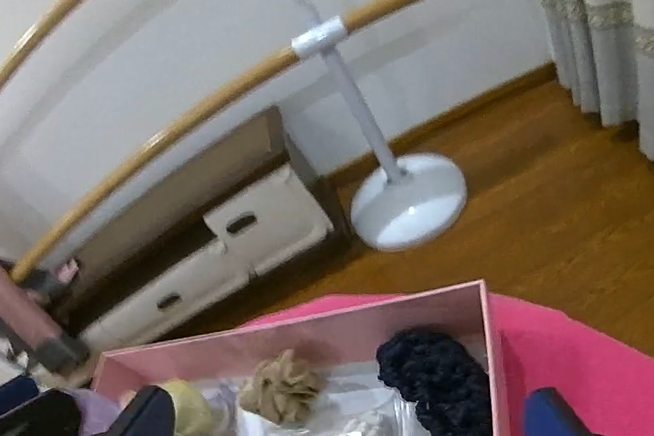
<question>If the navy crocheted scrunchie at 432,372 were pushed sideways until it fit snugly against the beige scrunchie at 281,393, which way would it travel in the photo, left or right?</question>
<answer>left</answer>
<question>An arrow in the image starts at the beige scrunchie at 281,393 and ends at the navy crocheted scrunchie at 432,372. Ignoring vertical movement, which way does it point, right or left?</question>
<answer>right</answer>
